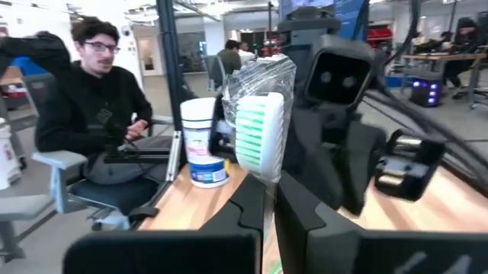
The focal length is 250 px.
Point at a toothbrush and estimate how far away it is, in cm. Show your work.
Location: (260, 109)
Edges: (258, 174), (260, 96)
Apparent size = √((260 - 258)² + (174 - 96)²) = 78 px
Physical size ≈ 2.8 cm
Depth = focal length × physical size / apparent size = 250 × 2.8 / 78 = 9.0 cm
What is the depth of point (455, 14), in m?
4.453
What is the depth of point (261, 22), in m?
4.985
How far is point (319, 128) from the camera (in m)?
0.178
